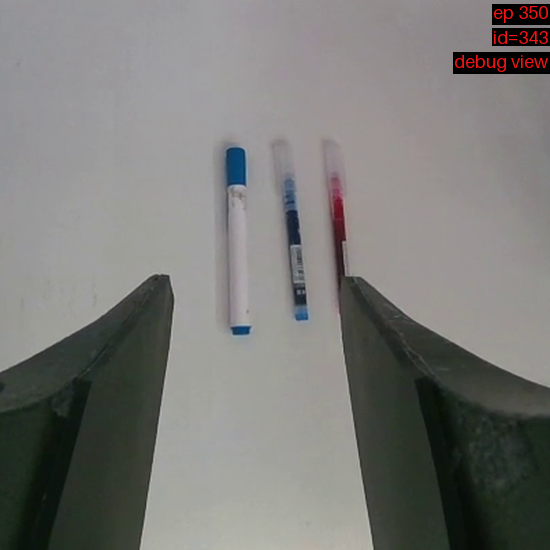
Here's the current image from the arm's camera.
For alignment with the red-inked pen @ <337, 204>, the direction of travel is right.
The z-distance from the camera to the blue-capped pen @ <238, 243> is 40.4 centimetres.
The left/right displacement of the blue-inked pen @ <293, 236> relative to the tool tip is 2.9 centimetres to the right.
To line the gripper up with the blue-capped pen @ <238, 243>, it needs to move 1.3 centimetres to the left.
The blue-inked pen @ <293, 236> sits 41.7 centimetres from the camera.
